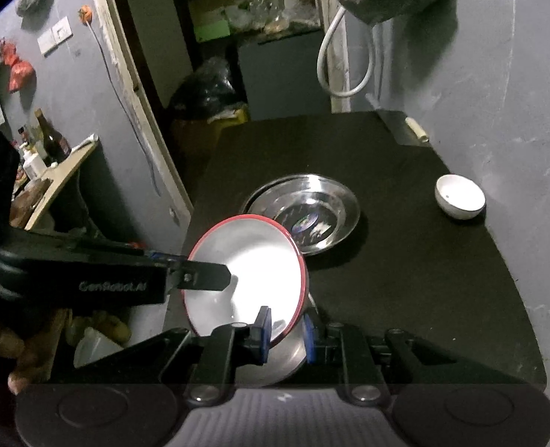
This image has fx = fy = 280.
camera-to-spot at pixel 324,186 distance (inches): 16.8
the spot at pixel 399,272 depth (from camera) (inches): 12.7
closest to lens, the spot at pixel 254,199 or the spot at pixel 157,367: spot at pixel 157,367
